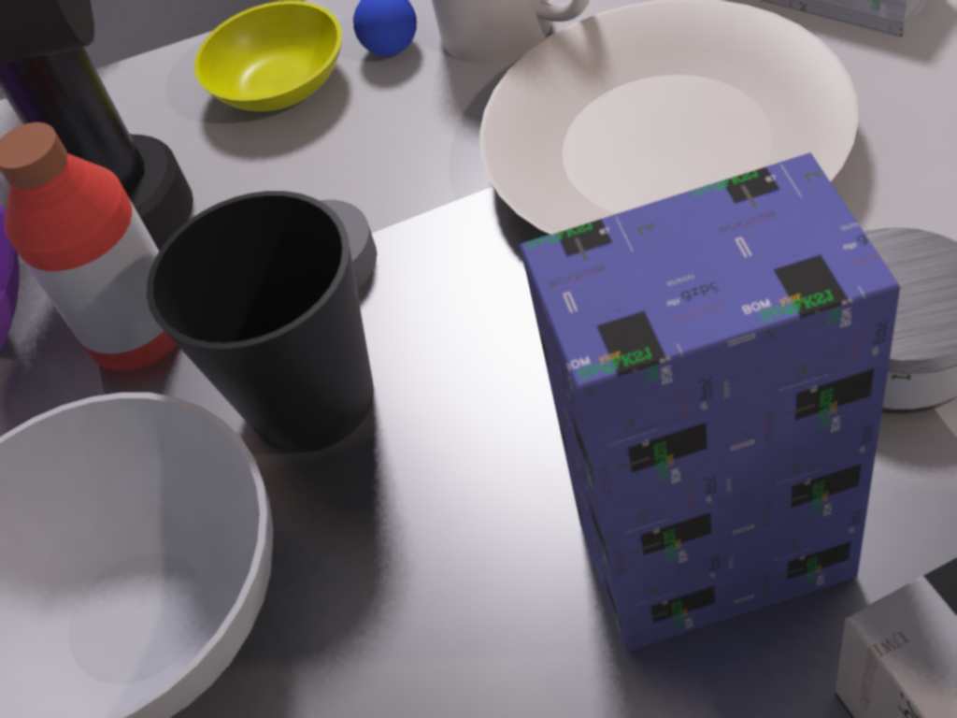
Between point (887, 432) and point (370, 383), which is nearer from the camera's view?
point (887, 432)

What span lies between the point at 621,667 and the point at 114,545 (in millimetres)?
242

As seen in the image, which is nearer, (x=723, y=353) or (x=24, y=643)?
(x=723, y=353)

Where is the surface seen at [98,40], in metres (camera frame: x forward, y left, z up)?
(2.459, 0.767, 0.642)

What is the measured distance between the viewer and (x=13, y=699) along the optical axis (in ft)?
1.677

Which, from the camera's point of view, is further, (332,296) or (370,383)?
(370,383)

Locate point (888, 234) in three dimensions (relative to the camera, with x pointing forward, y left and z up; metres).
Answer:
(0.562, -0.189, 0.058)

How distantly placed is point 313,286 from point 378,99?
0.647ft

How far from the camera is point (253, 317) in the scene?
59.8cm

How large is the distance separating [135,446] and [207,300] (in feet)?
0.247

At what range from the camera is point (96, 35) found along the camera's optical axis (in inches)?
97.25

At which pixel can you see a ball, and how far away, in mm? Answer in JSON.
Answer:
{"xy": [385, 25], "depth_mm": 737}

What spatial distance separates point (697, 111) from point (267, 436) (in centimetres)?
30.0

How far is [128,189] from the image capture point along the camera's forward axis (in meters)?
0.674

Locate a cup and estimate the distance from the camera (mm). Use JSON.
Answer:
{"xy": [259, 292], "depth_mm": 591}

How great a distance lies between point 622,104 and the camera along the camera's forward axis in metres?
0.693

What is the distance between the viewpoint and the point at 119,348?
62.6 cm

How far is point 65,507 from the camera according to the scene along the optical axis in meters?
0.564

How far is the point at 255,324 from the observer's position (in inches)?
23.64
